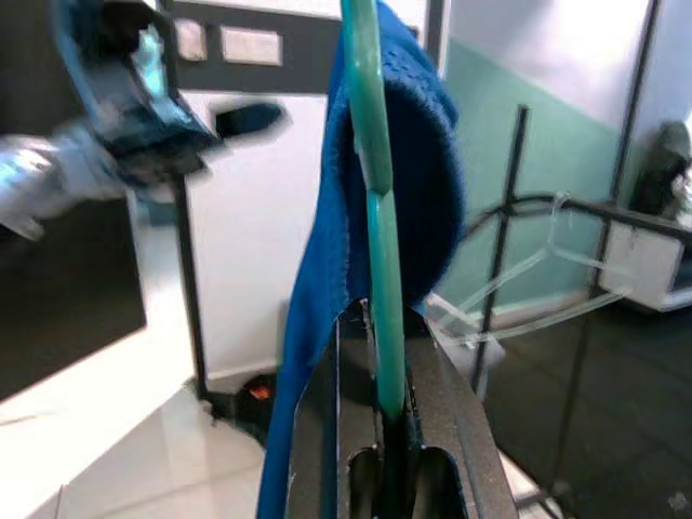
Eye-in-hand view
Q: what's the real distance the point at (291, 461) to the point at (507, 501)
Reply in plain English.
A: roughly 3.0 cm
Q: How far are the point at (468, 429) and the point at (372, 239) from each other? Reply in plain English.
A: ~3.3 cm
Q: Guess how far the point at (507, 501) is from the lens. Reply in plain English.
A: Approximately 6.0 cm.
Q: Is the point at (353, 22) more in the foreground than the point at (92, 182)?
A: yes
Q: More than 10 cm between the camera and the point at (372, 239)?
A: no
